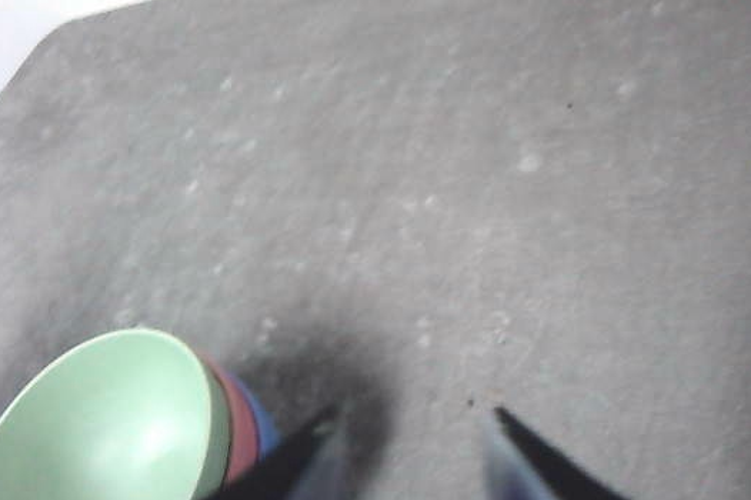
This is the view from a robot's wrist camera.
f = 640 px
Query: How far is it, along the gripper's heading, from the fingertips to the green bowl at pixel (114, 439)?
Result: 19.6 cm.
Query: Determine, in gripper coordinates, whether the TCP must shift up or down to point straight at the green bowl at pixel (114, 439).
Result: Down.
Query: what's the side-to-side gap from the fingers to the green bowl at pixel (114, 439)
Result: Left by 16.8 cm.
